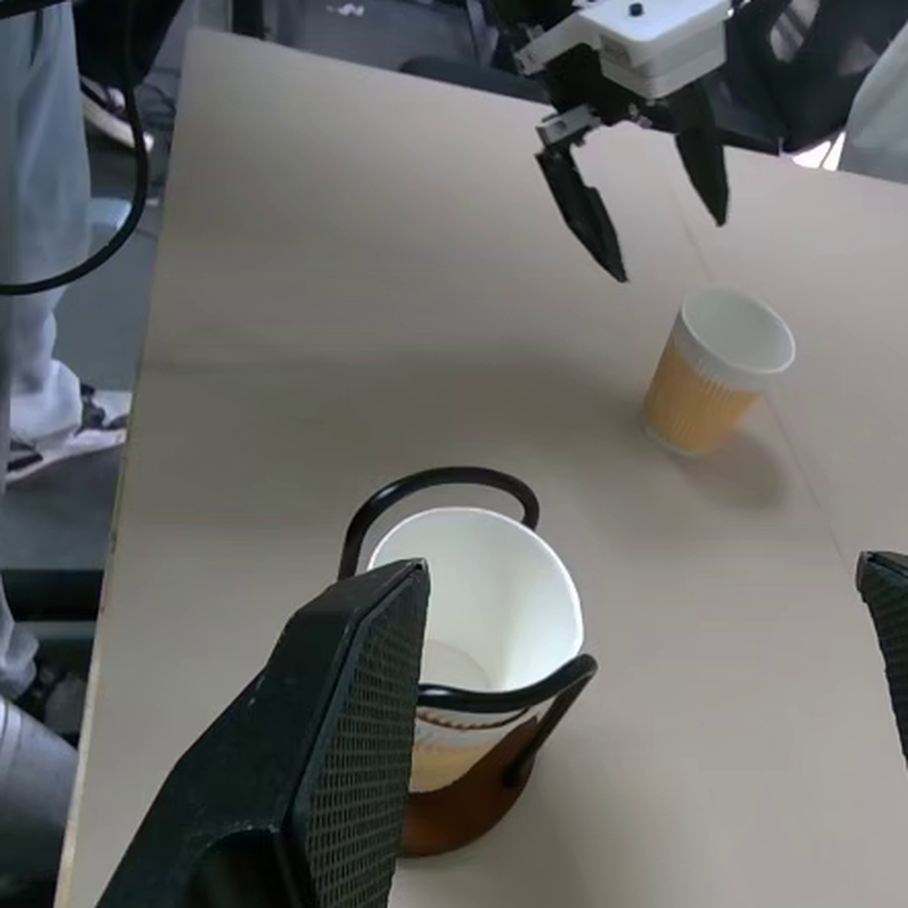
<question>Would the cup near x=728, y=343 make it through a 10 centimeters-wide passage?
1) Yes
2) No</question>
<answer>1</answer>
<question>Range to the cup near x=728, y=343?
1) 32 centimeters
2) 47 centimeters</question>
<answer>2</answer>
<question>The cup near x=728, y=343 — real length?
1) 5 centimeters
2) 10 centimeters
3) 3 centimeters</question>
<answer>2</answer>
